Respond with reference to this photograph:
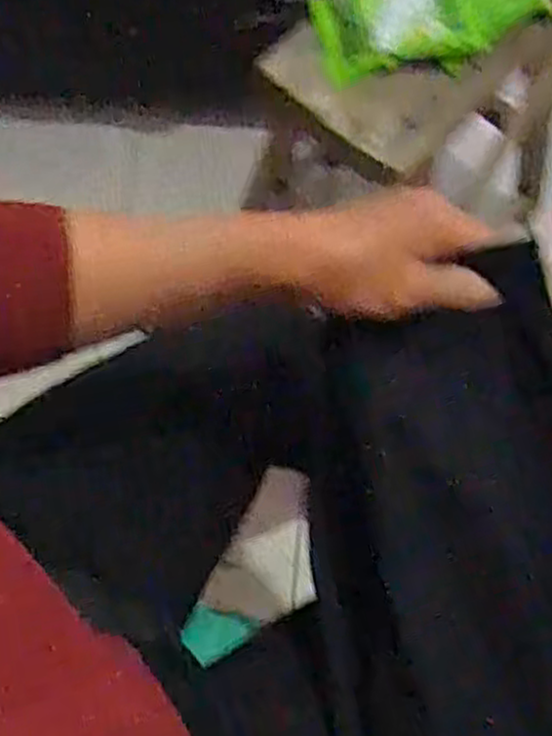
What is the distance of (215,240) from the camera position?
1.181 ft

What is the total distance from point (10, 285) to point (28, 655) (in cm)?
16.6

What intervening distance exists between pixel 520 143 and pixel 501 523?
1.965ft

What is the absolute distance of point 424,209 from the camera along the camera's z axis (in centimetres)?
38.1

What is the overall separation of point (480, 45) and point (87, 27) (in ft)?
1.829

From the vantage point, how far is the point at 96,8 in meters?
0.983

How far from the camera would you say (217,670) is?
17.82 inches

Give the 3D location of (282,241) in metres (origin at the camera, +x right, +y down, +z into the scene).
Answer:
(0.003, -0.061, 0.364)

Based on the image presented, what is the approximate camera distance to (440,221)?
0.383 meters

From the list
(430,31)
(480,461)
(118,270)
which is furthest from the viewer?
(430,31)

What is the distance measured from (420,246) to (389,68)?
40.1 centimetres

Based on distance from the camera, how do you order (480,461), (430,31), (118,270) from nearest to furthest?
1. (118,270)
2. (480,461)
3. (430,31)

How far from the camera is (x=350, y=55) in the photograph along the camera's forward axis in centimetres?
69.2

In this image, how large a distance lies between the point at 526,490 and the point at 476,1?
47.8cm

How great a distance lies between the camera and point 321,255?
37.0 cm

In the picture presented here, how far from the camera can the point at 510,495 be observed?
0.488m

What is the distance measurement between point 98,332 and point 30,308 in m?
0.036

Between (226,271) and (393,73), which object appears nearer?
(226,271)

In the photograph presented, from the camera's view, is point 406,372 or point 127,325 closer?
point 127,325

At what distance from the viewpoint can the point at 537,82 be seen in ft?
2.732

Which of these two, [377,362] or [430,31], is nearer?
[377,362]

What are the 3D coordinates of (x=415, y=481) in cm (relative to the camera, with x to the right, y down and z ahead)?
(9.2, 7.5, 50.1)

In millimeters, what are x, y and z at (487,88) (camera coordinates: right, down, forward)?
(203, -269, 730)
